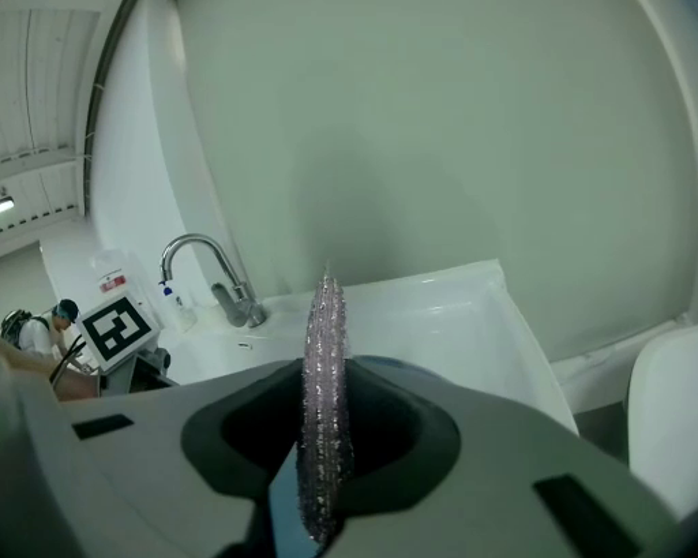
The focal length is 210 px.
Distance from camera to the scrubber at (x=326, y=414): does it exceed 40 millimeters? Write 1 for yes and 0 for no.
1

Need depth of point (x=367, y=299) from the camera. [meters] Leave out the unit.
0.399

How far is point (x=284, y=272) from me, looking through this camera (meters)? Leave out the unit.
0.647

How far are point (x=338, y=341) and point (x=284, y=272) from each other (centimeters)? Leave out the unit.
58.5

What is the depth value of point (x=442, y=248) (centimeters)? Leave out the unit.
45.1

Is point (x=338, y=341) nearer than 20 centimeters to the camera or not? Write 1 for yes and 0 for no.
1

